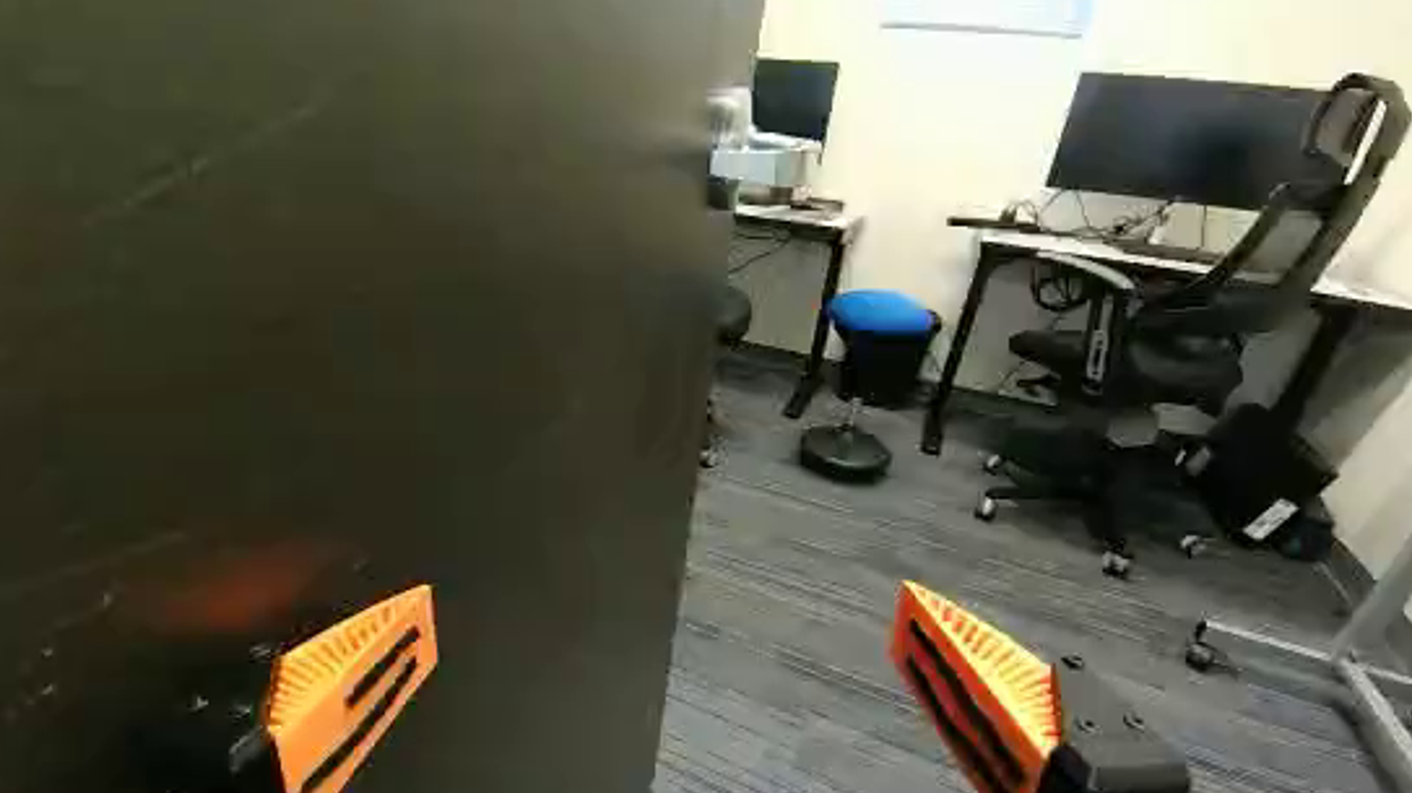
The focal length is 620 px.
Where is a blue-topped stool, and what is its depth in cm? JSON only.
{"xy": [888, 331], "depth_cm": 181.0}
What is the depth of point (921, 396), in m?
2.84
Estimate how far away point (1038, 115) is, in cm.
222.5
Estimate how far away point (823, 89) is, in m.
2.33
